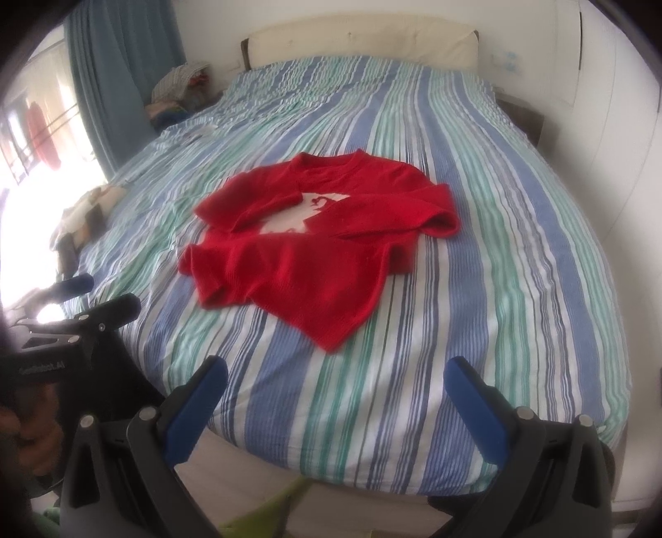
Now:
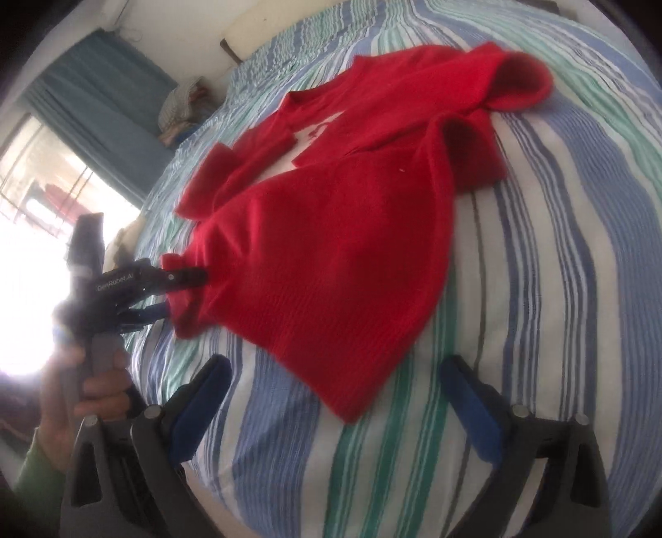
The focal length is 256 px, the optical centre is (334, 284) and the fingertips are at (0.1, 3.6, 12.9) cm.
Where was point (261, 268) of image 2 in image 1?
[288, 282]
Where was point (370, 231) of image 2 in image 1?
[348, 282]
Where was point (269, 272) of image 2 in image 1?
[293, 286]
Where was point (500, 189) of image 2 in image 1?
[407, 277]
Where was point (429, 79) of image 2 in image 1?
[396, 203]
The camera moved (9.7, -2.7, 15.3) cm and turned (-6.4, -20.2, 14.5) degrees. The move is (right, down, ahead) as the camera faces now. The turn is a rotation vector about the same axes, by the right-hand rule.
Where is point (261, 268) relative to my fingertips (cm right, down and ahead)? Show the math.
In image 1: (288, 282)
Lens distortion: small
With the camera's turn undone = (288, 282) rotated by (6.4, 20.2, -14.5) degrees = (376, 253)
Parallax in x = 376 - 261 = 115 px
Pixels from centre = 376 - 334 = 42 px
Depth = (focal length · move right - pixels from centre · move ahead) / parallax = (256 · 9.7 - 42 · 15.3) / 115 = (2483.2 - 642.6) / 115 = 1840.6 / 115 = 16.0 cm
Right of the camera = (x - centre x) · depth / focal length = (261 - 334) · 16.0 / 256 = -4.6 cm
Down from the camera = (y - centre y) · depth / focal length = (268 - 284) · 16.0 / 256 = -1.0 cm
From the fingertips = (right, down, depth) - fingertips = (-4.6, -1.0, 16.0) - (0.1, 3.6, 12.9) = (-4.7, -4.6, 3.1) cm
If I closed now, would that point be between the fingertips? no
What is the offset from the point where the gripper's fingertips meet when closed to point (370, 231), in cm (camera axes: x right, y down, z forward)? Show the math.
In image 1: (348, 282)
Lens distortion: small
With the camera's turn undone = (348, 282) rotated by (6.4, 20.2, -14.5) degrees = (439, 236)
Parallax in x = 439 - 370 = 69 px
Pixels from centre = 439 - 334 = 105 px
Depth = (focal length · move right - pixels from centre · move ahead) / parallax = (256 · 9.7 - 105 · 15.3) / 69 = (2483.2 - 1606.5) / 69 = 876.7 / 69 = 12.7 cm
Right of the camera = (x - centre x) · depth / focal length = (370 - 334) · 12.7 / 256 = 1.8 cm
Down from the camera = (y - centre y) · depth / focal length = (231 - 284) · 12.7 / 256 = -2.6 cm
From the fingertips = (right, down, depth) - fingertips = (1.8, -2.6, 12.7) - (0.1, 3.6, 12.9) = (1.7, -6.2, -0.2) cm
If I closed now, would that point be between the fingertips? no
